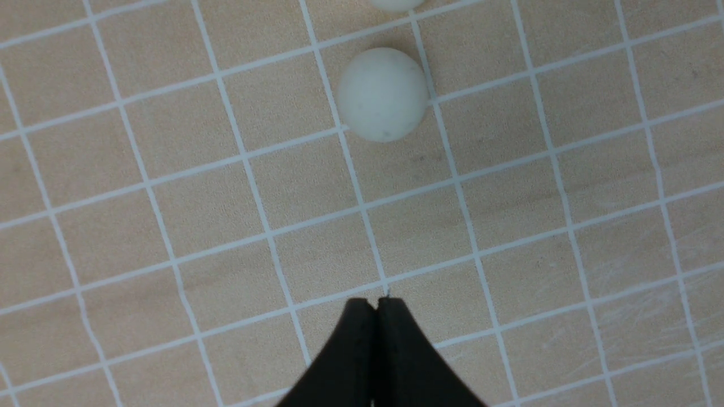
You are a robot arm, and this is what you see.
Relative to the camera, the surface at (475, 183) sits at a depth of 25.0 cm.
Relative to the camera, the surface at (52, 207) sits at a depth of 24.2 cm.
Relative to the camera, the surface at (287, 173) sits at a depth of 24.5 cm.
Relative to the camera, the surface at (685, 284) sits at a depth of 26.0 cm.
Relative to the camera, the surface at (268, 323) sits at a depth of 25.2 cm.
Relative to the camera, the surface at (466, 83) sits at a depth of 24.5 cm.
